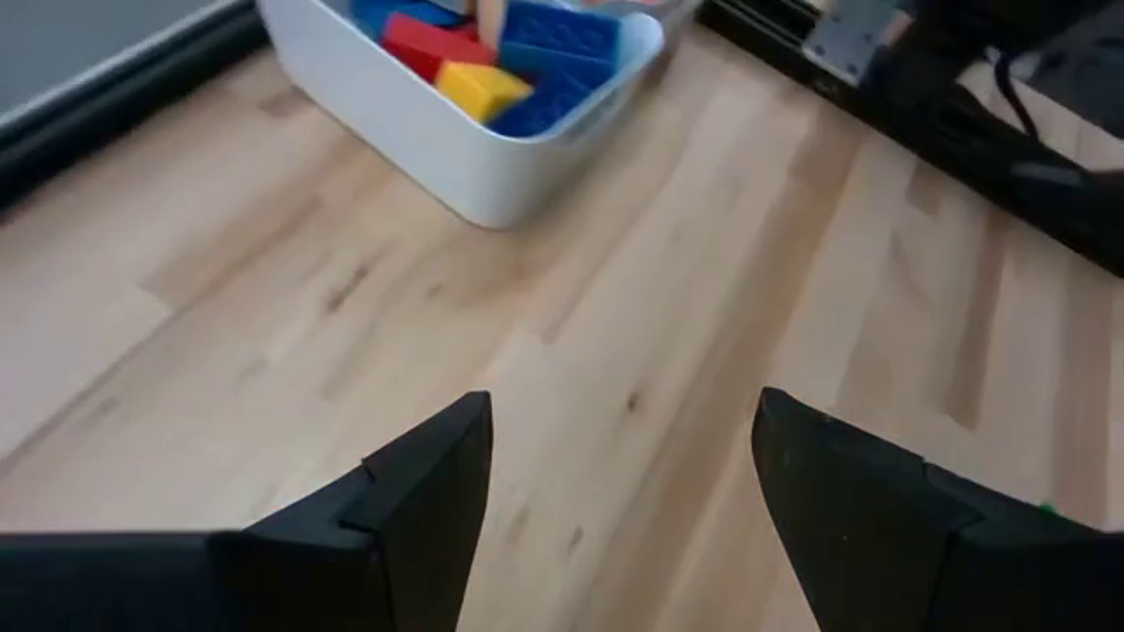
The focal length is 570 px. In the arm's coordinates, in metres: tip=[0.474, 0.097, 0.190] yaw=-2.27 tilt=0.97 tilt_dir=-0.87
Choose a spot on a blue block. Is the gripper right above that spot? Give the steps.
Blue block: pixel (555, 41)
Where the gripper would land: (498, 576)
Offset right in the picture ≈ 0.000 m
Offset up in the picture ≈ 0.252 m
Picture right, in the arm's axes = (cos(yaw), sin(yaw)) = (cos(-2.27), sin(-2.27)) = (-0.644, -0.765)
Picture up, in the arm's axes = (-sin(yaw), cos(yaw)) = (0.765, -0.644)
Move = offset right · picture right + offset up · picture up = 0.000 · (-0.644, -0.765) + 0.252 · (0.765, -0.644) = (0.193, -0.162) m
New position = tip + move = (0.474, 0.097) + (0.193, -0.162) = (0.667, -0.065) m
Length of the move = √(0.193² + (-0.162)²) = 0.252 m
Lined up (within 0.02 m)? 0.252 ≥ 0.02, so no
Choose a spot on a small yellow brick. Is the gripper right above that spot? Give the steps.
Small yellow brick: pixel (478, 86)
Where the gripper would land: (498, 576)
Offset right in the picture ≈ -0.038 m
Offset up in the picture ≈ 0.198 m
Picture right, in the arm's axes = (cos(yaw), sin(yaw)) = (cos(-2.27), sin(-2.27)) = (-0.644, -0.765)
Picture up, in the arm's axes = (-sin(yaw), cos(yaw)) = (0.765, -0.644)
Move = offset right · picture right + offset up · picture up = -0.038 · (-0.644, -0.765) + 0.198 · (0.765, -0.644) = (0.176, -0.098) m
New position = tip + move = (0.474, 0.097) + (0.176, -0.098) = (0.650, -0.001) m
Length of the move = √(0.176² + (-0.098)²) = 0.201 m
Lined up (within 0.02 m)? 0.201 ≥ 0.02, so no
